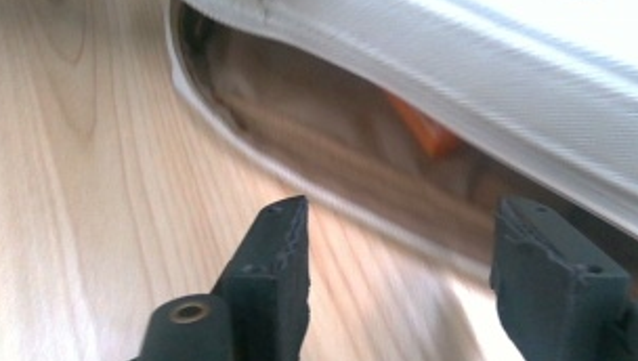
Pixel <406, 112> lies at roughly 14.9 centimetres from the camera.
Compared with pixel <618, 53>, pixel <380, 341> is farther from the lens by 3.5 centimetres.
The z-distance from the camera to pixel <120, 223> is 15.1 centimetres.
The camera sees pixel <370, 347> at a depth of 12.2 centimetres.
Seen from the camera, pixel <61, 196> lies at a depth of 15.9 centimetres.
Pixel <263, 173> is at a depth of 15.3 centimetres.
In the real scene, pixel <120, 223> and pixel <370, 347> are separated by 8.8 centimetres, point to point.
